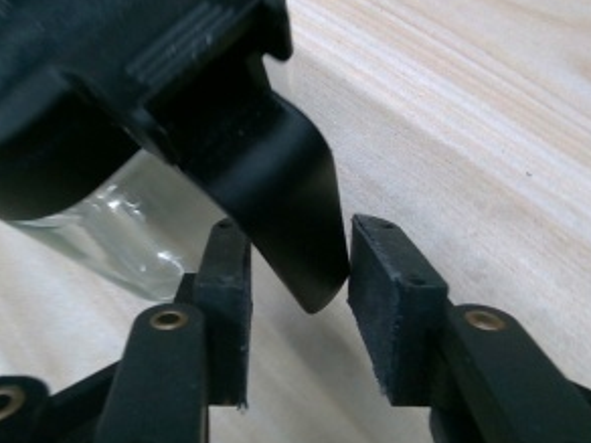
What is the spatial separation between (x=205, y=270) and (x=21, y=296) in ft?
0.313

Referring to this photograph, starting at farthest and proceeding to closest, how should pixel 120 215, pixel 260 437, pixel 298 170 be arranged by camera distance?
pixel 120 215, pixel 260 437, pixel 298 170

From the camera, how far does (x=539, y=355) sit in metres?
0.064

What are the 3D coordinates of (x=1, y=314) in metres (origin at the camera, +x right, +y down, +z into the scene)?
(-0.095, 0.030, 0.134)

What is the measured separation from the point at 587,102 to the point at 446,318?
0.116 meters

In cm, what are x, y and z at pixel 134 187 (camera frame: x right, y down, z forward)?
(-5.2, -1.1, 14.0)

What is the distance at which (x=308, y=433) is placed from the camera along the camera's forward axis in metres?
0.117

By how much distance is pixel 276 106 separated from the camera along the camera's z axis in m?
0.067

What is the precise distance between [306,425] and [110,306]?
68 millimetres

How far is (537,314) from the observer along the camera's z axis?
12.5 cm

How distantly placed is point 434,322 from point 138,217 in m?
0.101

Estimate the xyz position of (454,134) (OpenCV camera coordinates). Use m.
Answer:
(0.052, -0.028, 0.148)

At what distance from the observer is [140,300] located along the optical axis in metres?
0.133

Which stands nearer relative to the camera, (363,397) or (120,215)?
(363,397)

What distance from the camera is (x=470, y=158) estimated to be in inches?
5.66

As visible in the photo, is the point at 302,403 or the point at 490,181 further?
the point at 490,181

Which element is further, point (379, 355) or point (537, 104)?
point (537, 104)

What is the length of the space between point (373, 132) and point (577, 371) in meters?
0.089

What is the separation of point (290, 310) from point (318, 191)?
6.3 cm

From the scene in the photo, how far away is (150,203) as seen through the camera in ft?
0.459

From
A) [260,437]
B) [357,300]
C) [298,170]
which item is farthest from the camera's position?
[260,437]

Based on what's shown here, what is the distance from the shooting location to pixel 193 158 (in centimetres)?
6.5

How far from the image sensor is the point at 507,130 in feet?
0.481
